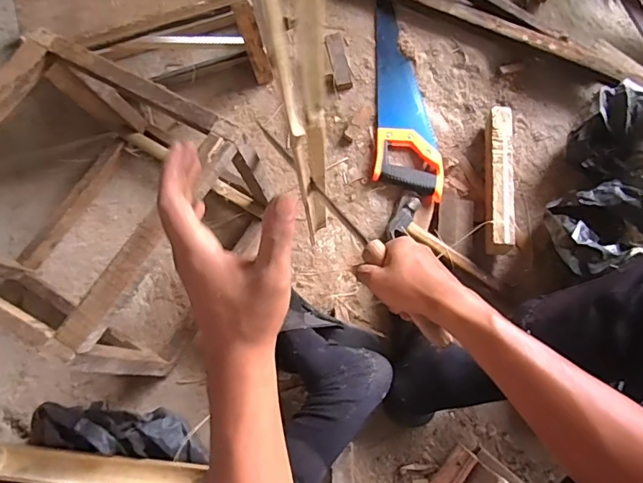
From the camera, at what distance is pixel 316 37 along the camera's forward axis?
1.138ft

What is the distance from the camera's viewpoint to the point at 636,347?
485mm

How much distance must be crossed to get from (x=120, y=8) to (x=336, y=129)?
37.4 cm

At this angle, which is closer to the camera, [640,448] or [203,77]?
[640,448]

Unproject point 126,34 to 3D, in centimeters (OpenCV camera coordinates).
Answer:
(-27.7, -30.0, 69.0)

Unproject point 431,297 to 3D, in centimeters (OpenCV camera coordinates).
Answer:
(10.5, 5.2, 42.9)

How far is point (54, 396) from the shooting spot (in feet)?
2.52

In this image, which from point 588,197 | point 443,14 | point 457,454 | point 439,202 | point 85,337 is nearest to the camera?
point 85,337

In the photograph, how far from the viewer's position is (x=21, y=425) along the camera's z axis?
759mm

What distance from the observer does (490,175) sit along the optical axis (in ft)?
2.54

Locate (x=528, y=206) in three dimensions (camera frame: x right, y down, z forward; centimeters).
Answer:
(36.8, -6.2, 78.7)

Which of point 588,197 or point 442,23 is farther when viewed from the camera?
point 442,23

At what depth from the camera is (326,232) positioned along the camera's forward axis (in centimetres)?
78.3

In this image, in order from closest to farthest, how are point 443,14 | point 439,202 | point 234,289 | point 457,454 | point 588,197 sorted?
point 234,289
point 457,454
point 588,197
point 439,202
point 443,14

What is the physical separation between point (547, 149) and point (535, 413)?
59.3 cm

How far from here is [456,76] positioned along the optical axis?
85.7cm

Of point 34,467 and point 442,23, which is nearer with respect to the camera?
point 34,467

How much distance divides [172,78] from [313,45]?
0.61 metres

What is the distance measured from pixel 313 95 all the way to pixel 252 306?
0.656ft

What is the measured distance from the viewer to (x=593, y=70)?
79.7 centimetres

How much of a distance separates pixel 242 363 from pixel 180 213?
0.11 metres

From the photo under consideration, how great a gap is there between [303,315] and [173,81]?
1.693 feet

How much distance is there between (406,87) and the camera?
852 millimetres
